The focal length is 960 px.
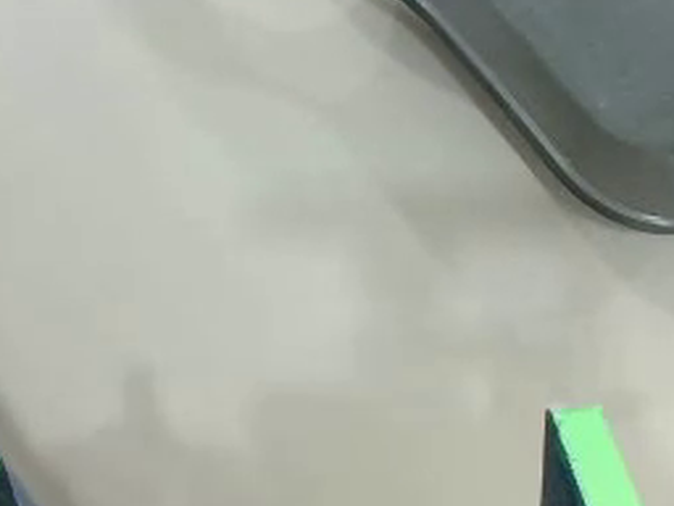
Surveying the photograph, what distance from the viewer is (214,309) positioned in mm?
251

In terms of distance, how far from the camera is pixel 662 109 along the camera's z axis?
240 mm

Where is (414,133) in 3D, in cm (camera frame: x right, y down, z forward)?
(2.1, -3.1, 24.7)

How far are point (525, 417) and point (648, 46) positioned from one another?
3.99 inches

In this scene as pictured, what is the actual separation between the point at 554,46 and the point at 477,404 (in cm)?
9.4

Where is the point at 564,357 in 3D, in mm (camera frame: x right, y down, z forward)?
(59, 27, 243)

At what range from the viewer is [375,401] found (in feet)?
0.809

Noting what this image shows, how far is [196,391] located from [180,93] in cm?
8.0

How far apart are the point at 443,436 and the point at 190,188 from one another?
0.093m

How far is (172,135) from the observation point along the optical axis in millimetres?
253

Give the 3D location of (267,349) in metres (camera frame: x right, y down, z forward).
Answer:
(-0.018, 0.025, 0.249)

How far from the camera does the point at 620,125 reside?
239 millimetres

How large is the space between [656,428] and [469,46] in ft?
0.359

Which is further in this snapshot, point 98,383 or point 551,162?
point 98,383

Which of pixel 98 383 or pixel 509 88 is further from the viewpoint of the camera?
pixel 98 383

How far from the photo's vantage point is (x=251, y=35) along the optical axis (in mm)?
252

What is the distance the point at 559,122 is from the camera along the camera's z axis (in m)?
0.224

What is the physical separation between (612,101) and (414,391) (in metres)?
0.090

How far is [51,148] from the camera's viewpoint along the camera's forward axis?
0.255 m

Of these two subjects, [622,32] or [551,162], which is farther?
[622,32]

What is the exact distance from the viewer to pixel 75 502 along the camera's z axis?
0.253 meters
